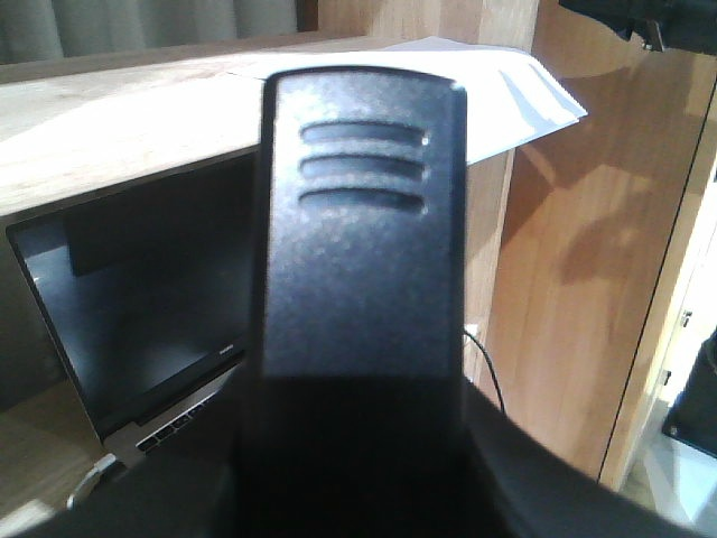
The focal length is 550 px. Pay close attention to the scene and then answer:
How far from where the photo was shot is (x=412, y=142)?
0.09 meters

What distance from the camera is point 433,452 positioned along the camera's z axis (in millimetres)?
81

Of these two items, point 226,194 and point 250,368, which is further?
point 226,194

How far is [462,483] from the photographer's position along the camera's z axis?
8.0cm

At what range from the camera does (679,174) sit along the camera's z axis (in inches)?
26.19

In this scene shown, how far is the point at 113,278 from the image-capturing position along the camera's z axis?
1.783ft

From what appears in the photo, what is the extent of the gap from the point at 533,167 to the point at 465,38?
9.25 inches

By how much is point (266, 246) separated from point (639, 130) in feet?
2.35

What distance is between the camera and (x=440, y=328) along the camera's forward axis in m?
0.08

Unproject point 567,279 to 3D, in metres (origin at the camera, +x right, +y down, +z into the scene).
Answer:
(0.328, 0.046, 0.824)

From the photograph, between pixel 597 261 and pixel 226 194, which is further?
pixel 597 261

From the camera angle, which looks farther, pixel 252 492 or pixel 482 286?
pixel 482 286

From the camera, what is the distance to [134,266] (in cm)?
55.8

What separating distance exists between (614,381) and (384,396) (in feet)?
2.85

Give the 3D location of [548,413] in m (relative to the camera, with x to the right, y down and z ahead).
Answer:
(0.343, 0.275, 0.944)

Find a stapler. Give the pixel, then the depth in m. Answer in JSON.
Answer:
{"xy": [361, 224], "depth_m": 0.084}

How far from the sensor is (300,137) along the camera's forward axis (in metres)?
0.09

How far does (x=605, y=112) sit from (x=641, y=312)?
275 millimetres
